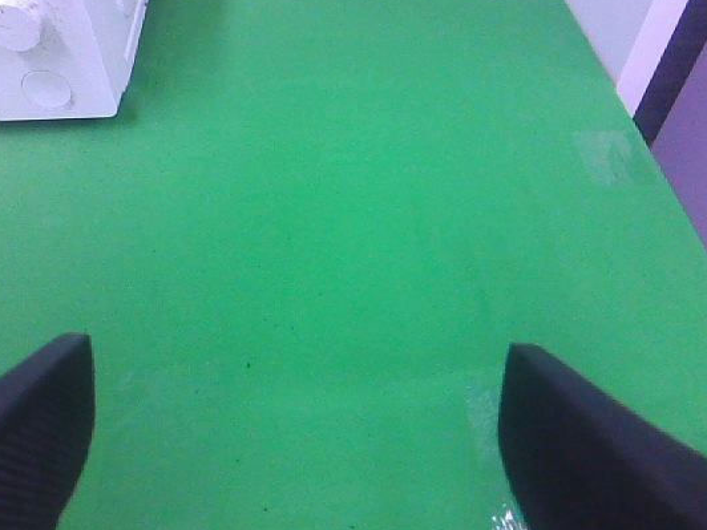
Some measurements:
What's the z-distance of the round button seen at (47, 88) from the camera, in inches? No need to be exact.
19 in
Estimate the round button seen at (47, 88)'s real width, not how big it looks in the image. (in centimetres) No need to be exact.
3 cm
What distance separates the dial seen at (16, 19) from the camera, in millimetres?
433 mm
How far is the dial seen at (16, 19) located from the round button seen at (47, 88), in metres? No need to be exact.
0.07 m
